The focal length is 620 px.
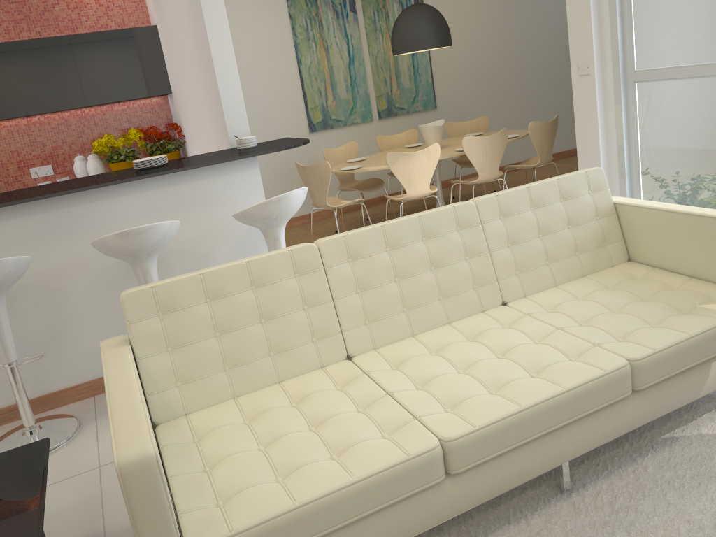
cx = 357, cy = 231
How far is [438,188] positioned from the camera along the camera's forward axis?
6.45m

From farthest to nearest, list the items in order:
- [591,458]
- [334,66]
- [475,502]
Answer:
[334,66]
[591,458]
[475,502]

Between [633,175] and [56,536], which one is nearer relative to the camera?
[56,536]

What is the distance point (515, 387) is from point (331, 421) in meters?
0.64

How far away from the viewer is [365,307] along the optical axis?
8.48 ft

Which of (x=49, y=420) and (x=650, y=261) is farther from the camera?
(x=49, y=420)

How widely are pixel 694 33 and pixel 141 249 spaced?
3775 mm

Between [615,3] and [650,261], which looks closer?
[650,261]

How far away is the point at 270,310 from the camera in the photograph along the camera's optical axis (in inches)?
96.2

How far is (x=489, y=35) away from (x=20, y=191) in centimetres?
612

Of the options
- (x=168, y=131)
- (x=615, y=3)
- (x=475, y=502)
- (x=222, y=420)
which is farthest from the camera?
(x=168, y=131)

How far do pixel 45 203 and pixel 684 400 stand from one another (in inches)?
126

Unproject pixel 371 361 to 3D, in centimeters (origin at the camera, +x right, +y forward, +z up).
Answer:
(5, 248, -52)

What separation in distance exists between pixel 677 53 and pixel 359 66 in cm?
378

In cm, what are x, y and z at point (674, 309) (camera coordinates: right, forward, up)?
(130, 254, -32)

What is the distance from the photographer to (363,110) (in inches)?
292

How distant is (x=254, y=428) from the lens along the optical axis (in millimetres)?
2135

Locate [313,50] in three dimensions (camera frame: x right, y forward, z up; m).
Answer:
(-0.50, 7.04, 2.06)

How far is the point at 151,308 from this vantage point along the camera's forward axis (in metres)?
2.29

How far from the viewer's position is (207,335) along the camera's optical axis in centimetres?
235

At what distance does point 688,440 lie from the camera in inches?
94.0

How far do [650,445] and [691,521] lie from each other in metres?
0.42

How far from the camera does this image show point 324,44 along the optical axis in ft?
23.2
